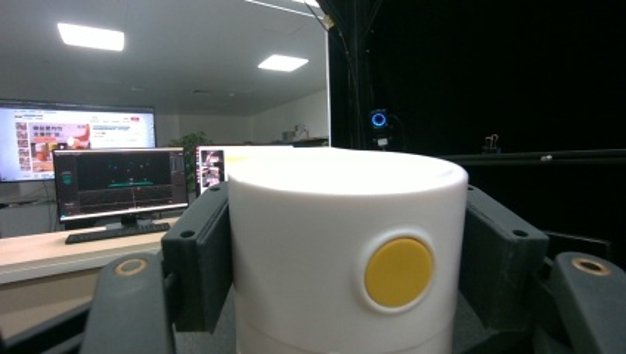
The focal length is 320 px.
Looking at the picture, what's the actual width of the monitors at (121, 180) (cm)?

32.3 cm.

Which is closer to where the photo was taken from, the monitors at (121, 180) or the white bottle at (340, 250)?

The white bottle.

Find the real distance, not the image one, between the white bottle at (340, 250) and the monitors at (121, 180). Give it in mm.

1799 mm.

